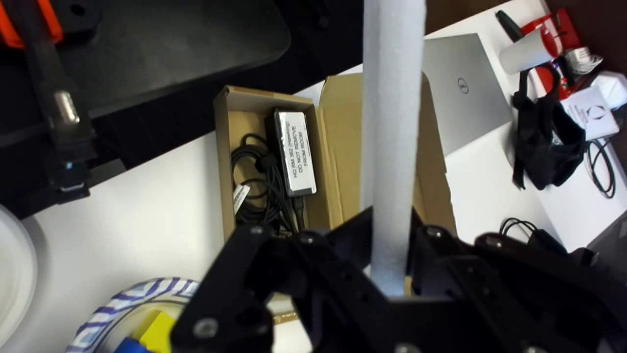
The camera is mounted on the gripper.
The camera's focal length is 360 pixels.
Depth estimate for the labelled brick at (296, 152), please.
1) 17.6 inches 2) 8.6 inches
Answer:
1
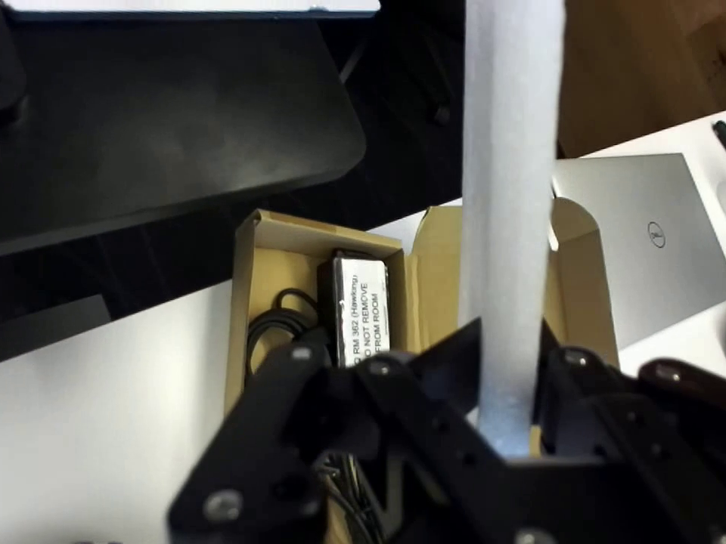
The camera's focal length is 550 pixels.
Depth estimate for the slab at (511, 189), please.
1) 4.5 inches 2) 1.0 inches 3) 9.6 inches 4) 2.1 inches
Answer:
1
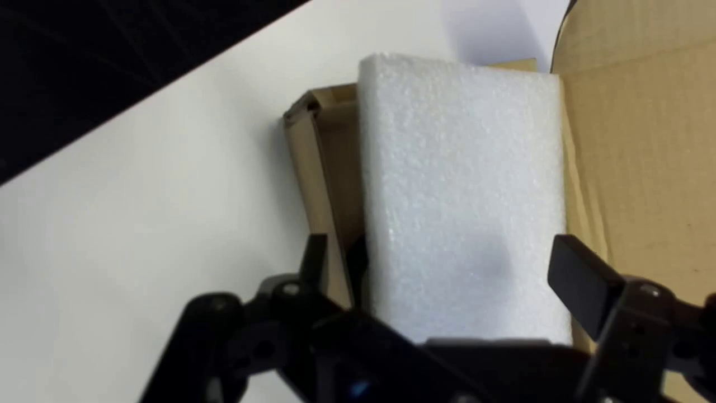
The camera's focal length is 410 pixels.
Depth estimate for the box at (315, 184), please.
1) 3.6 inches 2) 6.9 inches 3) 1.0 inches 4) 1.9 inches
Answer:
2
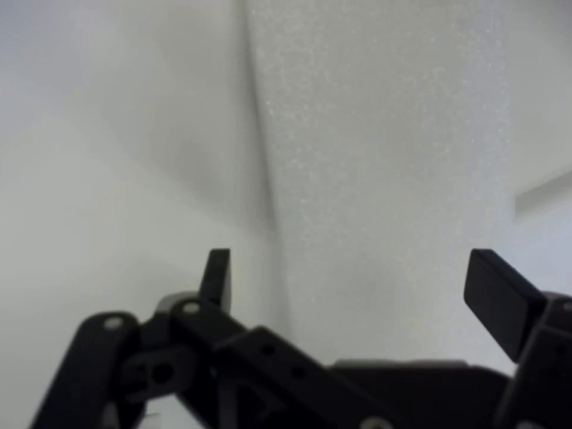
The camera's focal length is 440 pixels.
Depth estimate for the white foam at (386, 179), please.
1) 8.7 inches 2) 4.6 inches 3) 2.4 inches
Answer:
1
